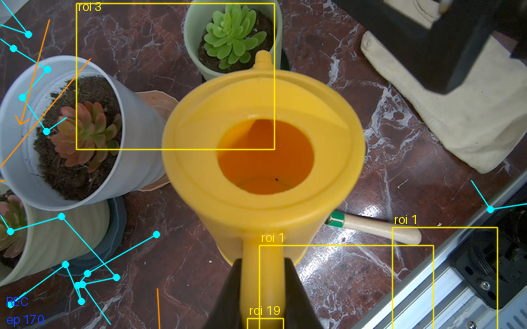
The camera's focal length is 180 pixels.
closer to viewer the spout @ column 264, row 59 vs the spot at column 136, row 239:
the spout @ column 264, row 59
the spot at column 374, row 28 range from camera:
8.7 cm
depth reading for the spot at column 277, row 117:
8.9 cm
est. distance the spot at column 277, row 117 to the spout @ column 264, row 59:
4.0 cm
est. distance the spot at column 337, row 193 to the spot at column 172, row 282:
29.2 cm
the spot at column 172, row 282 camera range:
26.5 cm
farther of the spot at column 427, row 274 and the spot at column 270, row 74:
the spot at column 427, row 274
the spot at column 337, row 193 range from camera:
6.8 cm
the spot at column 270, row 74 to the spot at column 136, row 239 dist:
30.0 cm
